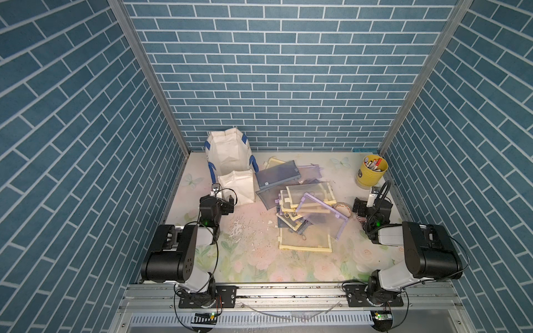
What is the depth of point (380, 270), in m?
0.665
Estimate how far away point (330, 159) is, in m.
1.206
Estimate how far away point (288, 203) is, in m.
0.939
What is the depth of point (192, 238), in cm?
49.3
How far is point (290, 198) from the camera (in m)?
0.948
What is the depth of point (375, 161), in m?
1.023
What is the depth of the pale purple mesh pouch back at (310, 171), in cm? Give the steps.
Edge pixels: (298, 172), (322, 170)
Actual span ≈ 13.2 cm
Apparent span = √((322 − 298)² + (172 − 170)²) = 24 px
Focal length ≈ 200 px
Depth = focal length × actual span / apparent span = 200 × 13.2 / 24 = 110.0 cm
